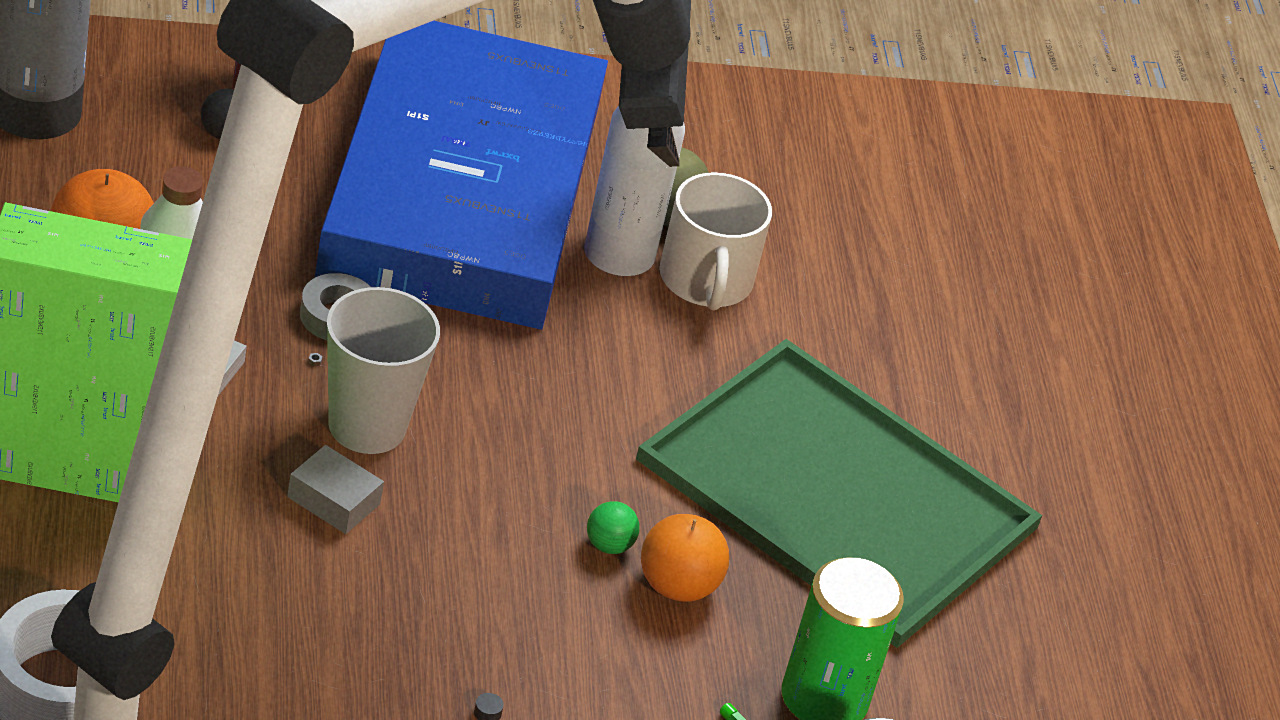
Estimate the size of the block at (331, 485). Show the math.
Physical size ≈ 6.3 cm
Endpoints: (300, 466), (371, 511)
Size in the image = √((371 − 300)² + (511 − 466)²) = 84 px
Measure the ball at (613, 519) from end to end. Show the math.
Physical size ≈ 3.9 cm
Endpoints: (613, 501), (613, 553)
Size in the image = 553 − 501 = 52 px
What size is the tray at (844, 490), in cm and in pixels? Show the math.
Physical size ≈ 26.3 cm
Endpoints: (710, 394), (972, 583)
Size in the image = √((972 − 710)² + (583 − 394)²) = 323 px
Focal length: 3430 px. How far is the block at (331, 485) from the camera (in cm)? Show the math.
Distance from the camera = focal length × physical size / size in the image = 3430 × 6.3 / 84 = 257.2 cm
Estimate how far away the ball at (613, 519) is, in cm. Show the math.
Distance from the camera = focal length × physical size / size in the image = 3430 × 3.9 / 52 = 257.2 cm
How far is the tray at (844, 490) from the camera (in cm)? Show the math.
Distance from the camera = focal length × physical size / size in the image = 3430 × 26.3 / 323 = 279.3 cm
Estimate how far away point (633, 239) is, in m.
2.799
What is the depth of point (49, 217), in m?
2.432
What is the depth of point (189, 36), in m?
2.954
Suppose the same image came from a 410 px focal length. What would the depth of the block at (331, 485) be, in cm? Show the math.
Distance from the camera = focal length × physical size / size in the image = 410 × 6.3 / 84 = 30.8 cm
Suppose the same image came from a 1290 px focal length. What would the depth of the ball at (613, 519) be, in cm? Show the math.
Distance from the camera = focal length × physical size / size in the image = 1290 × 3.9 / 52 = 96.8 cm
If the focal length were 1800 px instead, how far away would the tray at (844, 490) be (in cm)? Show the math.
Distance from the camera = focal length × physical size / size in the image = 1800 × 26.3 / 323 = 146.6 cm
